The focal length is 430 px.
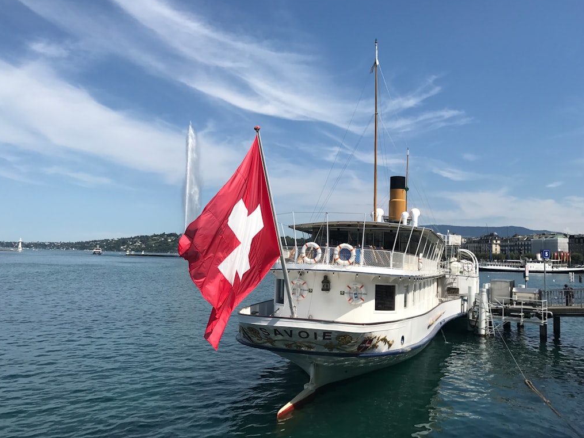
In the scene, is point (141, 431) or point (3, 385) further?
point (3, 385)

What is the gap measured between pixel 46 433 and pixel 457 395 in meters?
13.7

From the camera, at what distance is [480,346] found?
24656 mm

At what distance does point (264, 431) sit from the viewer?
12.2 metres

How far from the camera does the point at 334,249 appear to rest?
15.7 meters

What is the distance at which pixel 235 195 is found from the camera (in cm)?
1141

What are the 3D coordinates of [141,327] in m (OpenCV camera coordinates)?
(-9.88, 7.10, 27.98)

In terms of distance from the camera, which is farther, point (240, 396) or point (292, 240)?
point (292, 240)

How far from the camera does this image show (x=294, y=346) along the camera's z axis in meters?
13.7

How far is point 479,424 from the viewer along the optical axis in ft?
43.6

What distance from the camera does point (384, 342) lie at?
1445 centimetres

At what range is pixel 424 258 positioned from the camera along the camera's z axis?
21.0 metres

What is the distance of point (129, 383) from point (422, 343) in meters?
11.9

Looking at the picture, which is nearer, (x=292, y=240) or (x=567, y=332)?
(x=292, y=240)

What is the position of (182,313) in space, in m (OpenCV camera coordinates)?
(-8.89, 7.65, 34.57)

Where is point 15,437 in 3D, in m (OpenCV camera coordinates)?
(-7.53, 5.97, 11.57)

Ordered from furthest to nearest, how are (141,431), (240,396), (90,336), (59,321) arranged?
1. (59,321)
2. (90,336)
3. (240,396)
4. (141,431)

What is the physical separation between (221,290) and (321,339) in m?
4.26

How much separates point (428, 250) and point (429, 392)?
7.88 metres

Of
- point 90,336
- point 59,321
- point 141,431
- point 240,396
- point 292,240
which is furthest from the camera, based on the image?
point 59,321

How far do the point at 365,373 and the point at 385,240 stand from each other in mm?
5678

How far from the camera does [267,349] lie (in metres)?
14.2

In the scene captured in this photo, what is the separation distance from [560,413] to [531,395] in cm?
179
